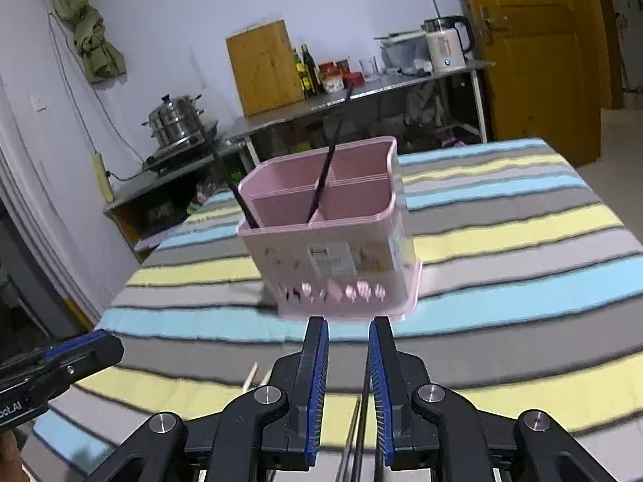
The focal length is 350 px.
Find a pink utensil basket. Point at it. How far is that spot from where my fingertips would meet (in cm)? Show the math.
Where the fingertips would meet: at (348, 336), depth: about 12.9 cm
Pink utensil basket: at (346, 263), depth: about 28.7 cm
Forward = object depth - fingertip depth = 28.7 - 12.9 = 15.8 cm
Right of the fingertips: about 0.0 cm
Down from the fingertips: about -1.8 cm
Total distance = sqrt(forward^2 + right^2 + down^2) = sqrt(15.8^2 + 0.0^2 + (-1.8)^2) = 15.9 cm
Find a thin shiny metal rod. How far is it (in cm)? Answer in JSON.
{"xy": [343, 463], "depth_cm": 20.8}
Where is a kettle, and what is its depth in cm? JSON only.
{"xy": [442, 36], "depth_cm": 118.9}
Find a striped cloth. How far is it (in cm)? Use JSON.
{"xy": [544, 306], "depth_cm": 25.8}
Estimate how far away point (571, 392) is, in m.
0.19
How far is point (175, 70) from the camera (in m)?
1.47
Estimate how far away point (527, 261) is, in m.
0.31
